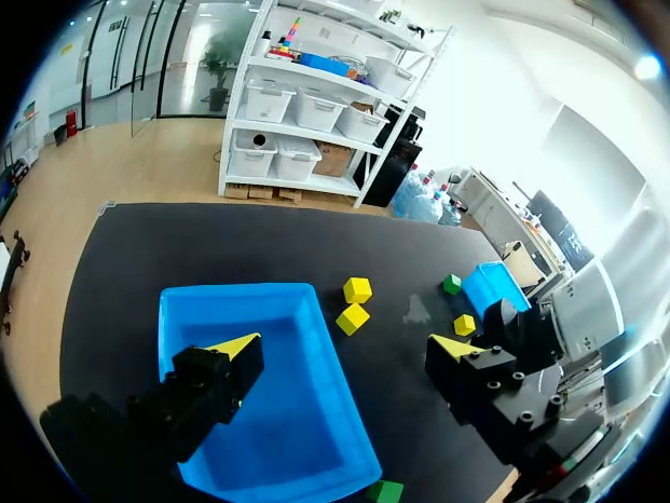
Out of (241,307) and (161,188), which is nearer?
(241,307)

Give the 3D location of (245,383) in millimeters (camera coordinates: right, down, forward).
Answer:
(-40, 58, 83)

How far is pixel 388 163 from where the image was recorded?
1.688 m

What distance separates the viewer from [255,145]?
4.055ft

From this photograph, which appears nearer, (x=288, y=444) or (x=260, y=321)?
(x=288, y=444)

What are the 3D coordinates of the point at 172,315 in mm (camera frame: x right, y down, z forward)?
(-177, 68, 193)

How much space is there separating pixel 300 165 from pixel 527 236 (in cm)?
288.9

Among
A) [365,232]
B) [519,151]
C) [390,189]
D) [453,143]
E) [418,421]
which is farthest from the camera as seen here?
[519,151]

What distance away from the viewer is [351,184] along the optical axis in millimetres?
1809

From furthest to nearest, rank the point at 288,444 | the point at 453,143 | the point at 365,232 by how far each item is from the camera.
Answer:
the point at 453,143 → the point at 365,232 → the point at 288,444

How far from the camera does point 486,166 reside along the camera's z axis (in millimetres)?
2668

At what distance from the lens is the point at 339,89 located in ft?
4.790

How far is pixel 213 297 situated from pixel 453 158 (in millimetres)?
3079

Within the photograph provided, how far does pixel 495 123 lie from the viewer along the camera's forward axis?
2.145 meters

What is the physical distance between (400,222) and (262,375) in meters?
0.481

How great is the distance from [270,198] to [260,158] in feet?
1.067

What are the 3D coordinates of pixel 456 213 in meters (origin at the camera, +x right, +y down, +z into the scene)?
(1.045, -0.335, 1.737)

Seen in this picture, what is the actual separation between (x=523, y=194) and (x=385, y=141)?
2.736 m

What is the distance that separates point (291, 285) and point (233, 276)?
0.360 feet

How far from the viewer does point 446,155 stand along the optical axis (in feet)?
7.969

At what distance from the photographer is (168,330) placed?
0.172 metres

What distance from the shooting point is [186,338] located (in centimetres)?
21.4

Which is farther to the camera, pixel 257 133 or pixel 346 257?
pixel 257 133
